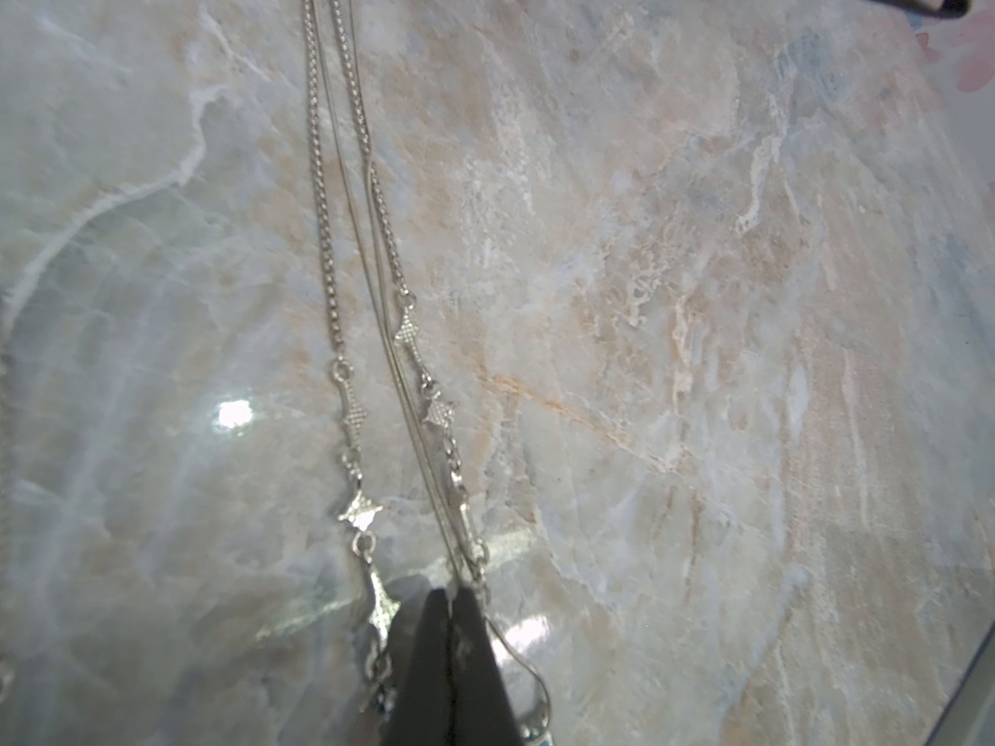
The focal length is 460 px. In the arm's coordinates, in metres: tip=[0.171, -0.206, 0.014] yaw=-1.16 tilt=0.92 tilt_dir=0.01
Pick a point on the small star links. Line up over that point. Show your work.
Small star links: at (353, 418)
Going straight down, the gripper lands at: (440, 601)
Offset right in the picture ≈ -0.022 m
Offset up in the picture ≈ 0.036 m
Picture right, in the arm's axes = (cos(yaw), sin(yaw)) = (cos(-1.16), sin(-1.16)) = (0.399, -0.917)
Picture up, in the arm's axes = (-sin(yaw), cos(yaw)) = (0.917, 0.399)
Move = offset right · picture right + offset up · picture up = -0.022 · (0.399, -0.917) + 0.036 · (0.917, 0.399) = (0.024, 0.035) m
Target = tip + move = (0.171, -0.206) + (0.024, 0.035) = (0.195, -0.171) m
Length of the move = √(0.024² + 0.035²) = 0.042 m
Lined up before the move (within 0.02 m)? 0.042 ≥ 0.02, so no
